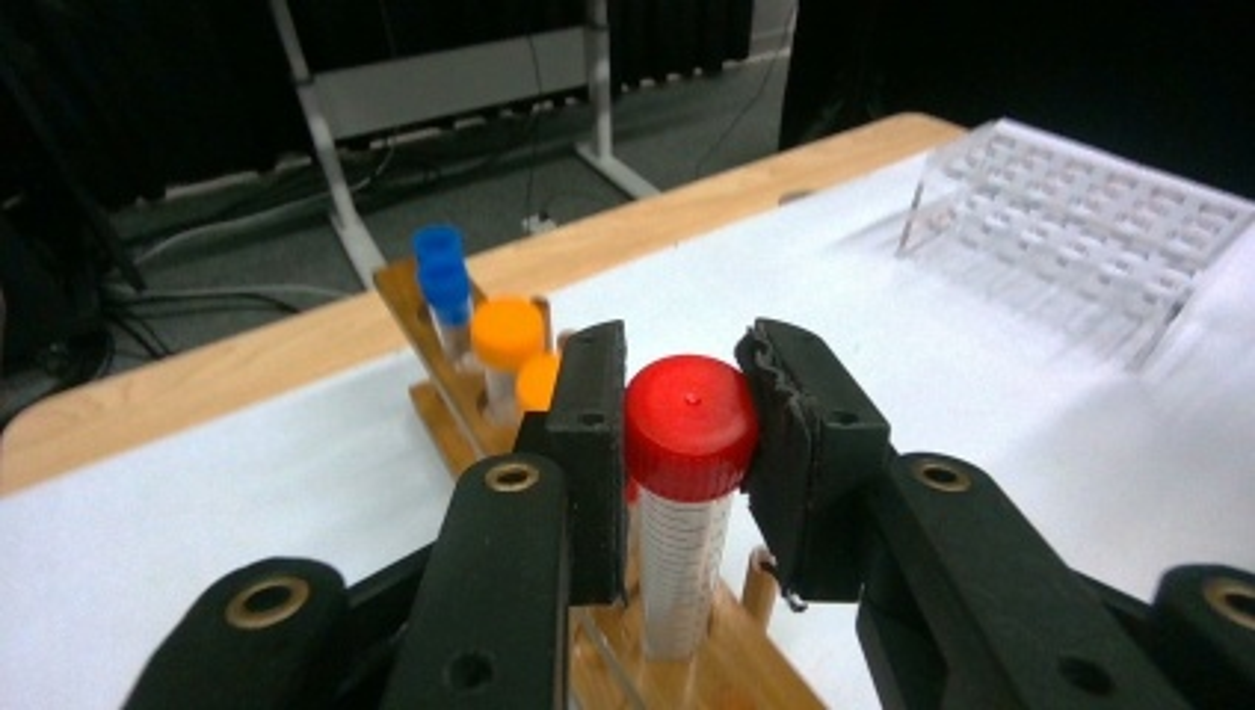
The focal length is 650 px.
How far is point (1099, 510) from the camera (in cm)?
28.4
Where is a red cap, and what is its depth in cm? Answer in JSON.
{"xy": [691, 427], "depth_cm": 8.7}
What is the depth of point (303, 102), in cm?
141.2
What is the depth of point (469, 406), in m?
0.22
